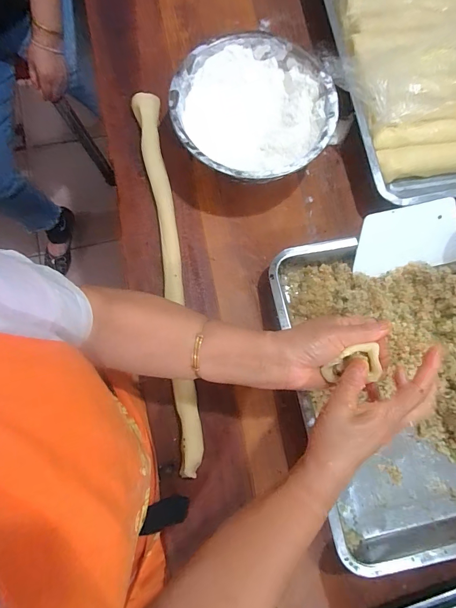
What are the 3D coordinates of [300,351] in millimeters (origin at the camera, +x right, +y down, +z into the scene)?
(70, 46, 339)

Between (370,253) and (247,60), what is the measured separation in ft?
1.095

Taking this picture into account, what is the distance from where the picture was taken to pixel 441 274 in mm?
490

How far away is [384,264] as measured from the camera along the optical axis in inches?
19.60

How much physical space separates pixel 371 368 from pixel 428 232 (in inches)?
9.52

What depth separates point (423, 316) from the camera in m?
0.484

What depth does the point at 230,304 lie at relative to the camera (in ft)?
1.655

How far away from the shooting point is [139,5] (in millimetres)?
617

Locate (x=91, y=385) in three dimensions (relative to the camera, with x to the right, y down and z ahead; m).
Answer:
(-0.107, 0.064, 0.274)

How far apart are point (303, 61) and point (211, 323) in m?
0.407

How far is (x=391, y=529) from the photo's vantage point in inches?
16.70

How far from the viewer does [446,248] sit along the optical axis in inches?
19.33

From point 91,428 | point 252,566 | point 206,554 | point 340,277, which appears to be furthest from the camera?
point 340,277

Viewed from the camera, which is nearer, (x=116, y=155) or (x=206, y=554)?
(x=206, y=554)

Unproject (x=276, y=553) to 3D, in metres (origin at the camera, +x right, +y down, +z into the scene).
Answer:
(0.041, 0.210, 0.295)

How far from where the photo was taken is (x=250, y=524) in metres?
0.318

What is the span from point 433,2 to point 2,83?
0.846 m

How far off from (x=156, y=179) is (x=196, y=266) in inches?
5.93

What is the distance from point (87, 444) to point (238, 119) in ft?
1.599

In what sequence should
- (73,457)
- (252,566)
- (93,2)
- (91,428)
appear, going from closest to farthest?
(73,457) < (91,428) < (252,566) < (93,2)

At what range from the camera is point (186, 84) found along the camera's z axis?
1.619 feet

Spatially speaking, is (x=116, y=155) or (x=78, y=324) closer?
(x=78, y=324)
